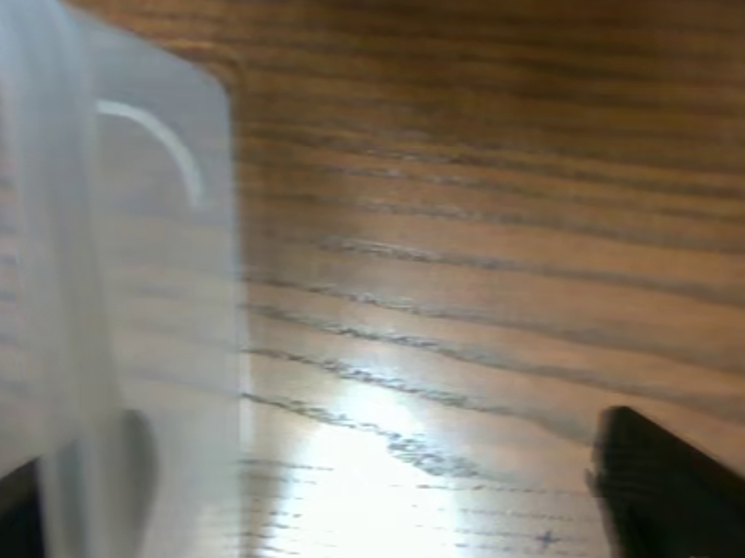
Give me the fingertip distance to the container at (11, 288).
[A] 82 millimeters
[B] 128 millimeters
Answer: B
